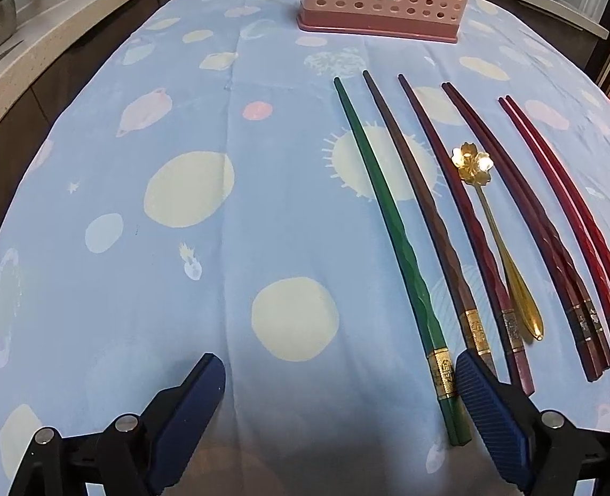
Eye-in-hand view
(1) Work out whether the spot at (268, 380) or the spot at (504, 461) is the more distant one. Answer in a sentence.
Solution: That's the spot at (268, 380).
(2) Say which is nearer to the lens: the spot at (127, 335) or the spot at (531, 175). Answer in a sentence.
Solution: I'd say the spot at (127, 335).
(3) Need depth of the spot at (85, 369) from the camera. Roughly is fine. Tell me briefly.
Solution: Roughly 112 mm from the viewpoint.
